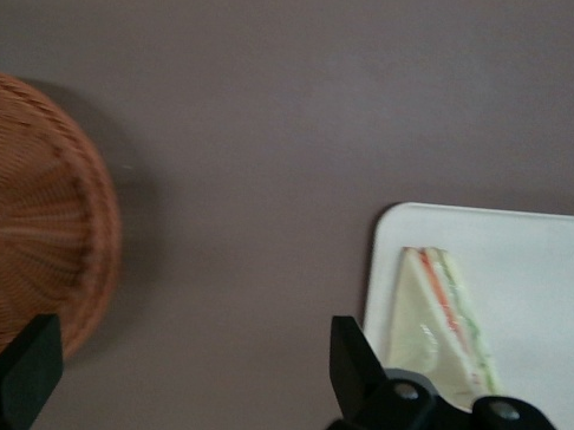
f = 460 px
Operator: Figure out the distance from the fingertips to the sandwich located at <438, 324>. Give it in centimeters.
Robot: 38.4
